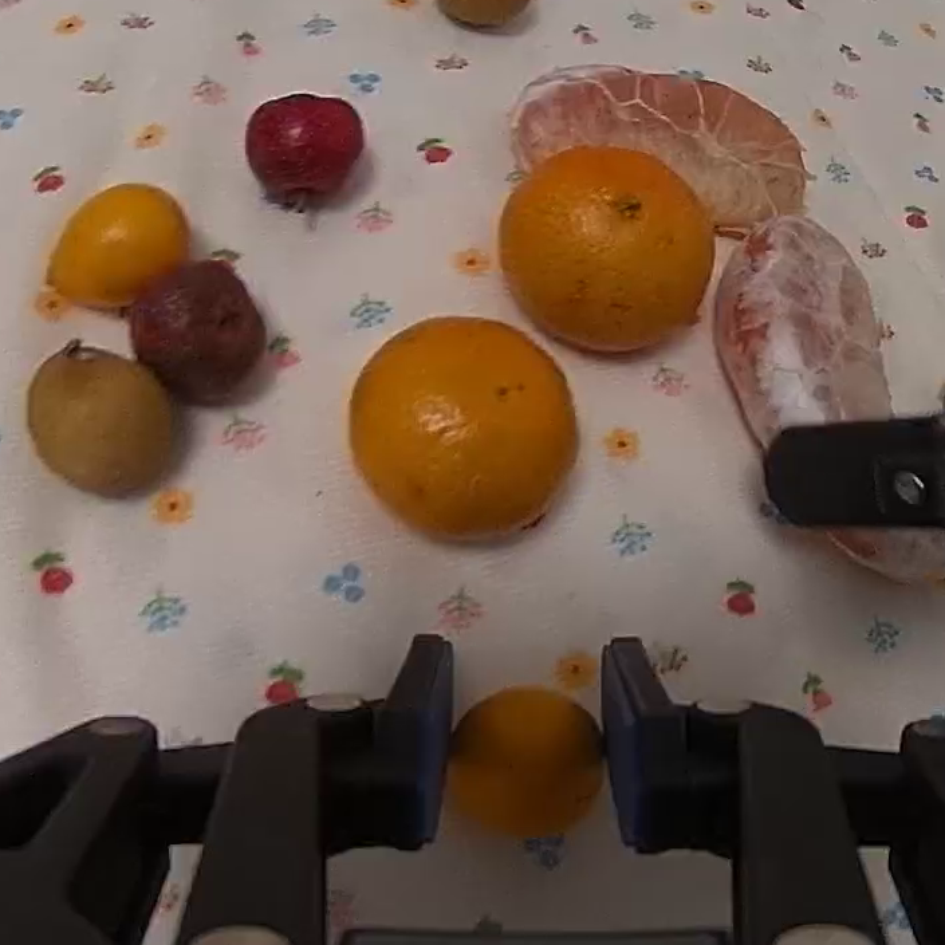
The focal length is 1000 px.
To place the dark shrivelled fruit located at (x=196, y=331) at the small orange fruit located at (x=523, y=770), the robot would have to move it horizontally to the right in the image.
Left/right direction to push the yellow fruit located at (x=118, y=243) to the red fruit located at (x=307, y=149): right.
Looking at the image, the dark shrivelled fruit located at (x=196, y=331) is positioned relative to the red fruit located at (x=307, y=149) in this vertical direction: down.
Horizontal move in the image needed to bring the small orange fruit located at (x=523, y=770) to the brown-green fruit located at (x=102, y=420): left.
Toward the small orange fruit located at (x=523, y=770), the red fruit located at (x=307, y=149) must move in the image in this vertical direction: down.
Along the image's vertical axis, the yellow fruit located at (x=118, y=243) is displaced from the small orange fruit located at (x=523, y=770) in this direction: up.
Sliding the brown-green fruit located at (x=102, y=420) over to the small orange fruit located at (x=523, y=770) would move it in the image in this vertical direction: down.
